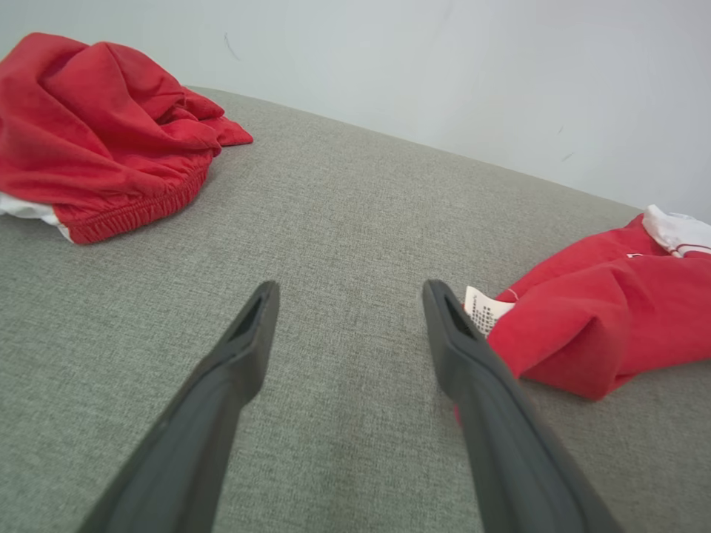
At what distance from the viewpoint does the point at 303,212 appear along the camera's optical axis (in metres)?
0.238

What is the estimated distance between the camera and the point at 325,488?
0.135 m

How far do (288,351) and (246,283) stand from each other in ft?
0.147

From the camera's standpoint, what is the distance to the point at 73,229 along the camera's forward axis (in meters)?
0.173

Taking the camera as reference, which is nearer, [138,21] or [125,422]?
[125,422]

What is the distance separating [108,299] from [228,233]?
0.070 m

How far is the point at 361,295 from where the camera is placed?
0.197 meters

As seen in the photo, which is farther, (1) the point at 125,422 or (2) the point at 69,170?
(2) the point at 69,170

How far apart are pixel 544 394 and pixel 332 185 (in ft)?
0.619

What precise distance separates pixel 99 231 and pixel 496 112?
1.794 feet

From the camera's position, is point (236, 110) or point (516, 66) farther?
point (516, 66)

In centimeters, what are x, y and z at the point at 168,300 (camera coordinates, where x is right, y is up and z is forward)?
(-9.1, -1.7, 17.1)

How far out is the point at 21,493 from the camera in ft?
0.378

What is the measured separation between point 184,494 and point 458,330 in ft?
0.208

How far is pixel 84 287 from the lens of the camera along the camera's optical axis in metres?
0.167

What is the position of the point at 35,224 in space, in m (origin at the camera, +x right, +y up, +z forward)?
(-0.176, 0.023, 0.187)

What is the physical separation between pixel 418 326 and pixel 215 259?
0.114 m

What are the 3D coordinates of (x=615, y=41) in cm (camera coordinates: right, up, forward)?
(35.2, 30.6, 47.2)

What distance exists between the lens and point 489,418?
0.067 m

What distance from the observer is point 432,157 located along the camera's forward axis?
1.229ft

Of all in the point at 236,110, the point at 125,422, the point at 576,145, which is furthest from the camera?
the point at 576,145

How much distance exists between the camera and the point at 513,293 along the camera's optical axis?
7.98 inches

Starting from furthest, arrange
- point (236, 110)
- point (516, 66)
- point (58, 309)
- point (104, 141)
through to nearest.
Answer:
point (516, 66) > point (236, 110) > point (104, 141) > point (58, 309)
